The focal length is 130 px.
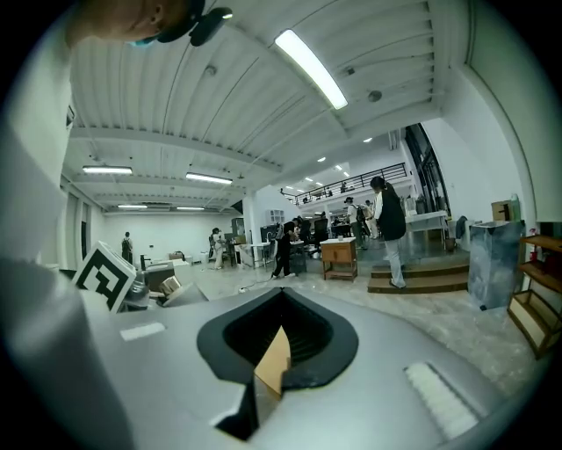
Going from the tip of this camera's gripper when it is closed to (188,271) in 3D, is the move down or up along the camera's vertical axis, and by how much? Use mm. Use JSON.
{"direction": "down", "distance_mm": 1010}

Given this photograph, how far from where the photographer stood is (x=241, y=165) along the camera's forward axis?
2.990 meters

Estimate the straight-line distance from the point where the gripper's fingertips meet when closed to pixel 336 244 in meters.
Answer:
2.263

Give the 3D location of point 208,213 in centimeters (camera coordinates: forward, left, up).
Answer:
(521.4, 321.0, 43.8)

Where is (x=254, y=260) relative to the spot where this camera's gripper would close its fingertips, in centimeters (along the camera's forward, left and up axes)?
(395.8, 93.0, -112.5)

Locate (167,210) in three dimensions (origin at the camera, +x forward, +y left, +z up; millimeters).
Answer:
(4233, 4589, 508)

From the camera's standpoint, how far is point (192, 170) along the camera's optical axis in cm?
271.9

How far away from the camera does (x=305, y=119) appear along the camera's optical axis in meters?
1.776

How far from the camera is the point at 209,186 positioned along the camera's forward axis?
142.32 inches

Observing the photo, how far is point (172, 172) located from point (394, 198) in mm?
4386

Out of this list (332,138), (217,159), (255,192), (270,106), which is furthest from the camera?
(255,192)

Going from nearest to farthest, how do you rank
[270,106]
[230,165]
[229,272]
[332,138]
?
[270,106], [332,138], [230,165], [229,272]

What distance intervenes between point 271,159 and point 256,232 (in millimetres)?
2261

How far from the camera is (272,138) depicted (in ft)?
7.178

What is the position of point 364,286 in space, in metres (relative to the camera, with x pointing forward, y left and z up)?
(1.759, -1.254, -0.971)

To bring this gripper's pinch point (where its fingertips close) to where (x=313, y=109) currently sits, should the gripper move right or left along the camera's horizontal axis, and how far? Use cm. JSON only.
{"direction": "right", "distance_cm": 43.7}

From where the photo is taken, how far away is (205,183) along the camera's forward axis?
353.0cm

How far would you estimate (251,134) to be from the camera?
6.549 ft

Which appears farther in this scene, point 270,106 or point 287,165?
point 287,165

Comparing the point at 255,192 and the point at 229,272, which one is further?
the point at 255,192

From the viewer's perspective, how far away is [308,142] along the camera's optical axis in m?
2.402

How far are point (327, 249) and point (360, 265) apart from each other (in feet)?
2.352

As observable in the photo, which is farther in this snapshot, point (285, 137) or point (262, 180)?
point (262, 180)

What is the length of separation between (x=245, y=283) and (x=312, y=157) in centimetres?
303.1

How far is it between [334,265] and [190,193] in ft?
16.251

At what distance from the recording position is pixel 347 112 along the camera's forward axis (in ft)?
5.218

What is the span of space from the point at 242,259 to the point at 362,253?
3385mm
